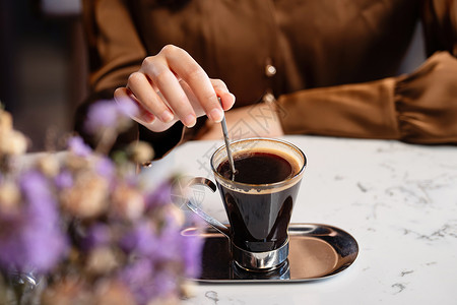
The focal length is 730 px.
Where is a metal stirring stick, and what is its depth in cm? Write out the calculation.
Position in the image: (227, 145)
Edges: (218, 97), (234, 178)
Size in the image = sqrt((234 - 218)^2 + (178 - 97)^2) = 83 px
True size: about 7.3 cm
Distance = focal length * true size / size in the image = 730 * 7.3 / 83 = 64.2 cm
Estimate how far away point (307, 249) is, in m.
0.700
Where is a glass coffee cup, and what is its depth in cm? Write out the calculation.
Position in the image: (256, 198)
Edges: (254, 270), (258, 138)
Size in the image = sqrt((258 - 254)^2 + (270 - 138)^2) = 132 px
True size: about 11.9 cm
Distance = focal length * true size / size in the image = 730 * 11.9 / 132 = 65.8 cm
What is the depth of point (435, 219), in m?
0.730
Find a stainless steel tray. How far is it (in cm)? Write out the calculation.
Position in the image: (299, 264)
Edges: (203, 262), (357, 250)
Size in the image = sqrt((357 - 203)^2 + (262 - 250)^2) = 154 px
True size: about 14.6 cm
Distance = focal length * true size / size in the image = 730 * 14.6 / 154 = 69.2 cm
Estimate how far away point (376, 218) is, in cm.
73.7
